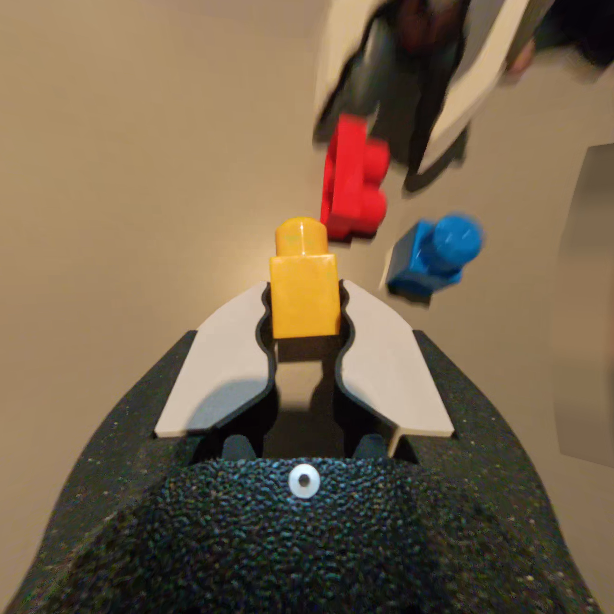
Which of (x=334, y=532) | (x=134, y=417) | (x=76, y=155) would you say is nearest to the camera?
(x=334, y=532)

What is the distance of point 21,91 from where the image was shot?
0.598 ft

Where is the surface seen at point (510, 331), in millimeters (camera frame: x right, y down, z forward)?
(148, 18, 188)

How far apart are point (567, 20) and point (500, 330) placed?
0.288 metres

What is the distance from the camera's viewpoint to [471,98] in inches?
5.76

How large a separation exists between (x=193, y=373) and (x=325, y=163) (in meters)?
0.179

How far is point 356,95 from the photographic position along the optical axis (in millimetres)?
207

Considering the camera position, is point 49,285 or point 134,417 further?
point 49,285

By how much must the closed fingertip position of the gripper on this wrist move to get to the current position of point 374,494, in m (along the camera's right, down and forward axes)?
(0.013, 0.045, -0.096)

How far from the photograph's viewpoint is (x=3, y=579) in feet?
0.445

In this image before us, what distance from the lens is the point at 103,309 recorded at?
0.165 meters

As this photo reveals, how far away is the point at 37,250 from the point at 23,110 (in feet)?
0.343

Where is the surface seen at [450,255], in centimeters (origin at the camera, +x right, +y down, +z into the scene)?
(7.4, -2.6, 13.2)

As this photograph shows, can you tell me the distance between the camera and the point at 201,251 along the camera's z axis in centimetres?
17.7

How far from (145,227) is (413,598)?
210 mm

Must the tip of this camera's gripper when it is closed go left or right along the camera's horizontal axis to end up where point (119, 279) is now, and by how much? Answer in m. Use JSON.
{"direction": "left", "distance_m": 0.123}

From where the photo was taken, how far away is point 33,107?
0.182 m

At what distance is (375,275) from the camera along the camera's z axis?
186mm

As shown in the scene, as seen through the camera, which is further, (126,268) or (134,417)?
(126,268)

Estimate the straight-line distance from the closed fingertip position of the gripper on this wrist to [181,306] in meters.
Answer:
0.087

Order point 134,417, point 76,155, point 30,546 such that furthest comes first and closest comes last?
point 76,155 → point 30,546 → point 134,417

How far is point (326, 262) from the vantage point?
4.66 inches

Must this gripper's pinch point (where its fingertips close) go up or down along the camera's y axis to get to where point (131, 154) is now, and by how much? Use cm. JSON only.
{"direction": "up", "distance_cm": 9.9}

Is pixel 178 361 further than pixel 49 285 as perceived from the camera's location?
No

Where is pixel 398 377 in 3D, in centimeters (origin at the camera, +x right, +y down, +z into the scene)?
(2.7, 2.1, 7.7)

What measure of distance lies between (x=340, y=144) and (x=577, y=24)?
0.269 meters

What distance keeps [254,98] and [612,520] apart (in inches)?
15.34
